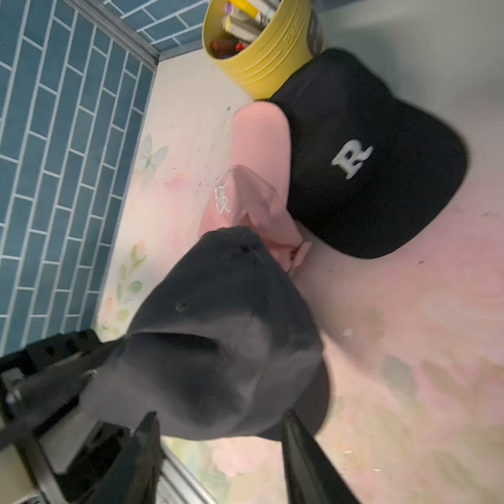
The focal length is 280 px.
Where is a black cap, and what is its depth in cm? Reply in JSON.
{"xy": [379, 161], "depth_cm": 31.6}
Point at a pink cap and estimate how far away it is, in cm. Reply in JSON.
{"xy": [249, 194], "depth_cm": 32.9}
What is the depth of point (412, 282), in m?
0.311
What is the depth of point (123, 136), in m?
0.744
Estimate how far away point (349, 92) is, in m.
0.290
